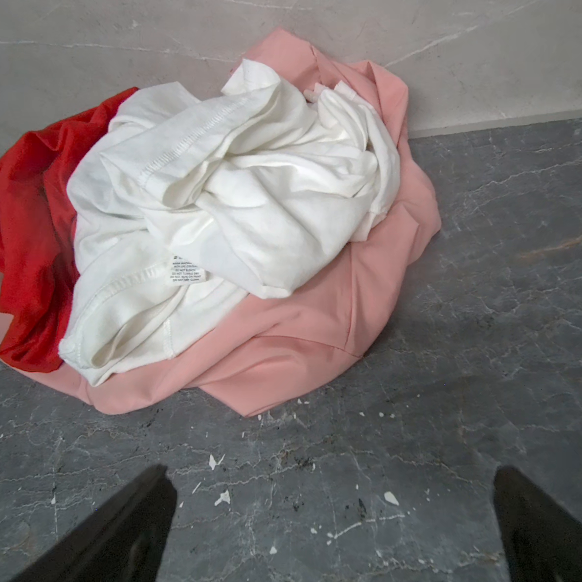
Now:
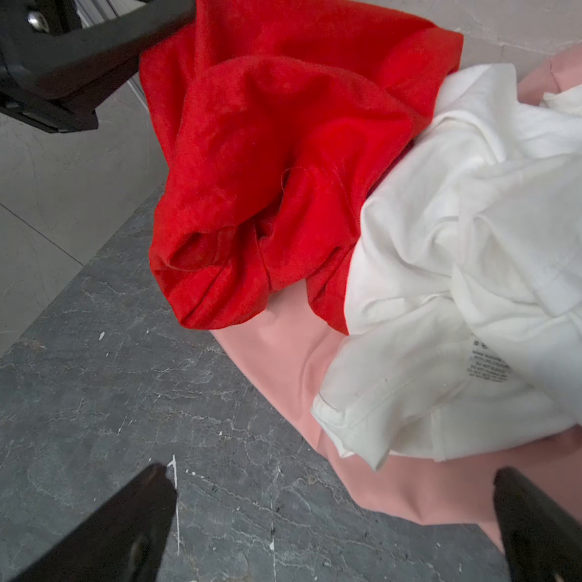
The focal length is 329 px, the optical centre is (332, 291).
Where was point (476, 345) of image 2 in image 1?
[175, 259]
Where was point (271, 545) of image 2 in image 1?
[52, 500]
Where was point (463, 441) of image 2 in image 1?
[184, 335]
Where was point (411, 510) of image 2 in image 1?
[144, 398]
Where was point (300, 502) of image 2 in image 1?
[80, 453]
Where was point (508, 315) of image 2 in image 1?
[182, 229]
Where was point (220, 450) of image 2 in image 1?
[1, 450]
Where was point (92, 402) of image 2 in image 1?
out of view
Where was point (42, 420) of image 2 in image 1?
out of view
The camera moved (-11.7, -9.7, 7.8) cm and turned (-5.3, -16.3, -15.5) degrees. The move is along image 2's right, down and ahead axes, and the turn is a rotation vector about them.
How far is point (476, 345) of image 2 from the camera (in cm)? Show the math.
In image 1: (175, 259)
Lens distortion: small
With the camera's turn undone = (175, 259) rotated by (5.3, 16.3, 15.5) degrees = (293, 206)
Parallax in x = 293 - 476 = -183 px
Pixels from centre = 293 - 332 = -39 px
Depth = (focal length * move right - pixels from centre * move ahead) / parallax = (329 * (-11.7) - (-39) * 7.8) / (-183) = (-3849.3 - (-304.2)) / (-183) = -3545.1 / (-183) = 19.4 cm
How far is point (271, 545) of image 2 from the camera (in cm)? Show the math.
In image 1: (52, 500)
Lens distortion: small, but non-square pixels can throw off triangulation
Depth by eye ~ 23.1 cm
